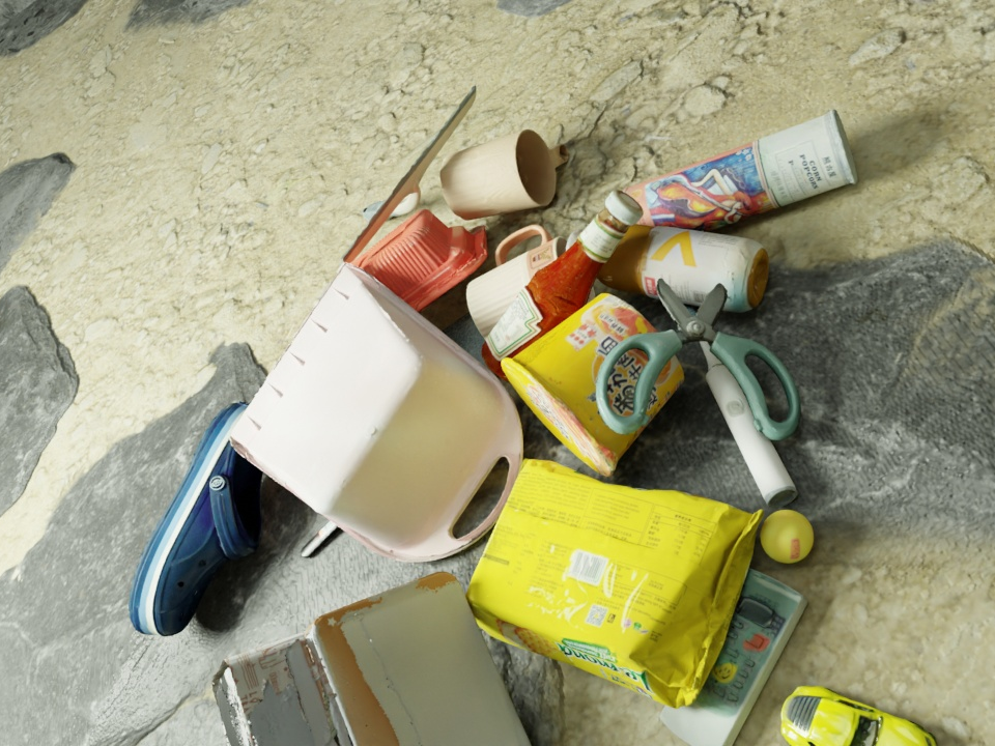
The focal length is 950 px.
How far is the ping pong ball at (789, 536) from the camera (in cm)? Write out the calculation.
Edges: (758, 536), (814, 536)
Physical size ≈ 4.2 cm
Size in pixels = 814 - 758 = 56 px
Depth = focal length * physical size / size in pixels = 950 * 4.2 / 56 = 71.2 cm
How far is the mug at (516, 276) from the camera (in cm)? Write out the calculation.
Edges: (560, 237), (476, 328)
Physical size ≈ 12.6 cm
Size in pixels = sqrt((560 - 476)^2 + (328 - 237)^2) = 124 px
Depth = focal length * physical size / size in pixels = 950 * 12.6 / 124 = 96.5 cm
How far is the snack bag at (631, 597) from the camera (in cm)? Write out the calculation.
Edges: (488, 538), (731, 619)
Physical size ≈ 20.4 cm
Size in pixels = sqrt((731 - 488)^2 + (619 - 538)^2) = 256 px
Depth = focal length * physical size / size in pixels = 950 * 20.4 / 256 = 75.7 cm
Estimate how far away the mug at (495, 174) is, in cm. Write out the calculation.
Edges: (440, 179), (567, 158)
Physical size ≈ 14.7 cm
Size in pixels = sqrt((567 - 440)^2 + (179 - 158)^2) = 129 px
Depth = focal length * physical size / size in pixels = 950 * 14.7 / 129 = 108.3 cm
